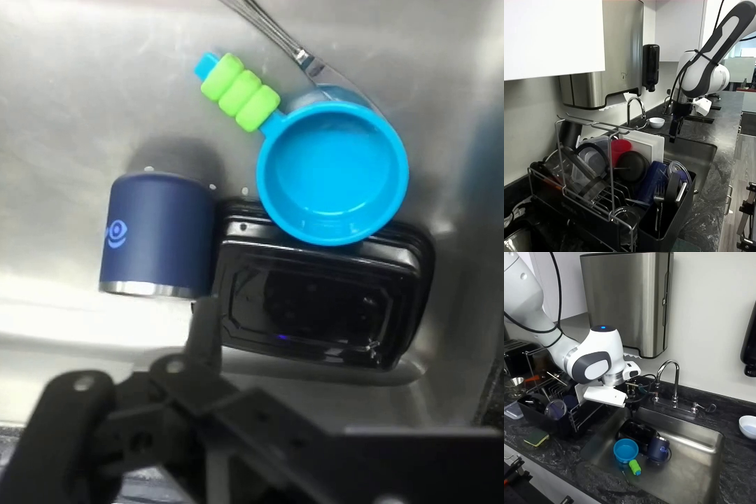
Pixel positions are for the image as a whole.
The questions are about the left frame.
the metal utensil located at column 268, row 28 camera distance = 0.391 meters
distance the metal utensil located at column 268, row 28 to the bright blue cup located at column 333, row 174 = 0.130 meters
the dark navy-blue cup located at column 159, row 234 - width = 0.089 meters
